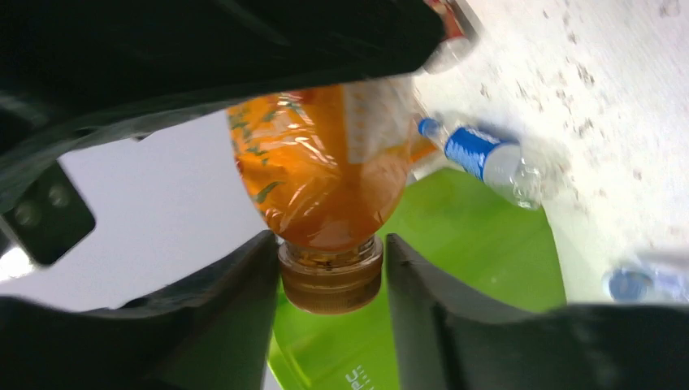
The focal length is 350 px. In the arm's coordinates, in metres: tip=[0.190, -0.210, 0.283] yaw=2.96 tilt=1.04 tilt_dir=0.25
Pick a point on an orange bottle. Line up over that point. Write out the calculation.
Orange bottle: at (322, 137)
Where the gripper would land: right of the image
Gap right in the image ≈ -0.013 m
Gap up in the image ≈ 0.062 m
Image right, in the arm's axes = (cos(yaw), sin(yaw)) = (cos(2.96), sin(2.96)) = (-0.984, 0.181)
Image up, in the arm's axes = (-sin(yaw), cos(yaw)) = (-0.181, -0.984)
Move = gap right · image right + gap up · image up = -0.013 · (-0.984, 0.181) + 0.062 · (-0.181, -0.984) = (0.002, -0.063) m
Goal = tip + move = (0.190, -0.210) + (0.002, -0.063) = (0.192, -0.273) m
Distance to move = √(0.002² + (-0.063)²) = 0.063 m
Already lined up (within 0.02 m)? 0.063 ≥ 0.02, so no
